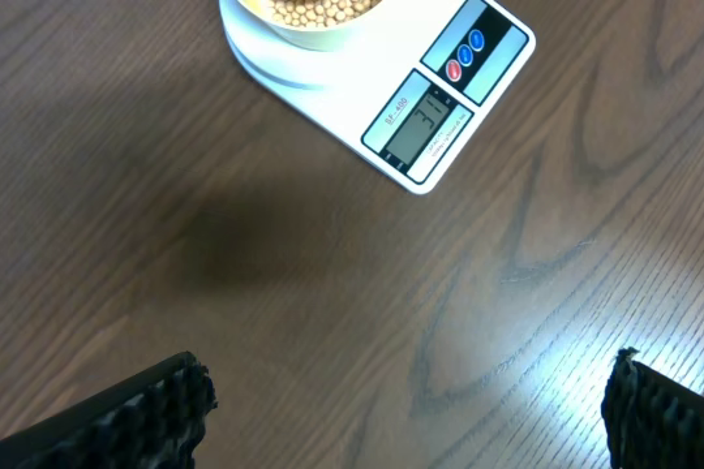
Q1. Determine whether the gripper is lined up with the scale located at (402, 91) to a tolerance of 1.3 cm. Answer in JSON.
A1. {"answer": false}

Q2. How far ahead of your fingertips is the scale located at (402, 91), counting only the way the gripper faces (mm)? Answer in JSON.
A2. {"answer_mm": 249}

